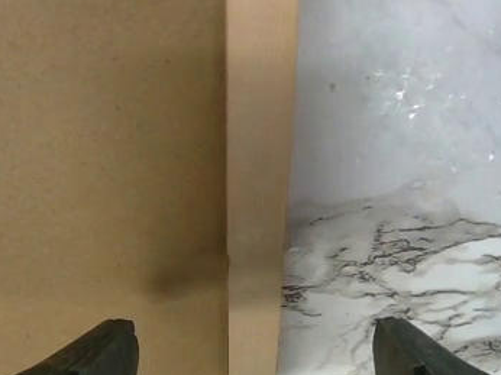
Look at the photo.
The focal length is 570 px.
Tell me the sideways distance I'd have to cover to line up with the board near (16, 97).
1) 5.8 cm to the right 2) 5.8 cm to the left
2
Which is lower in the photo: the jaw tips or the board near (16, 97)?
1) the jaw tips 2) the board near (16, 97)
1
